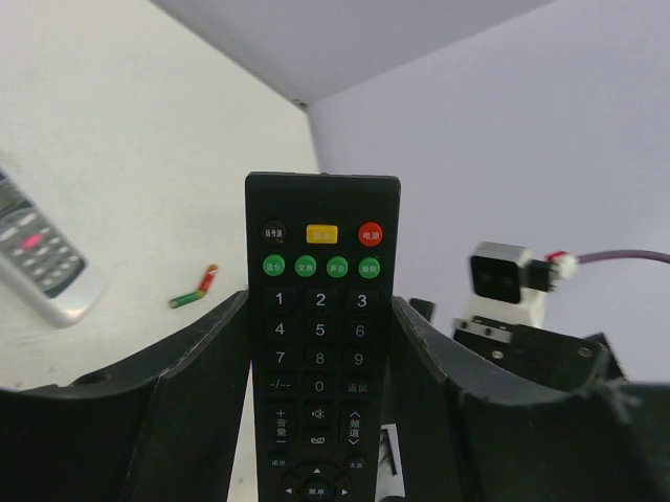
Operator: Find the depth of the spot at (465, 261). Measure in centimeters. Format: JSON
Robot: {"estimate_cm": 79.7}
Operator: In this picture, how far from the camera is the red battery in centimeters? Format: JSON
Robot: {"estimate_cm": 48.0}
Operator: Which is farther out, the spot at (338, 295) or the spot at (503, 251)? Format: JSON
Robot: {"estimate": "spot at (503, 251)"}
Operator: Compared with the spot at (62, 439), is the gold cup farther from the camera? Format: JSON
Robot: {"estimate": null}
Operator: Guess how far the white remote is from the lens. Measure in centimeters. Format: JSON
Robot: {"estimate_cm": 30.3}
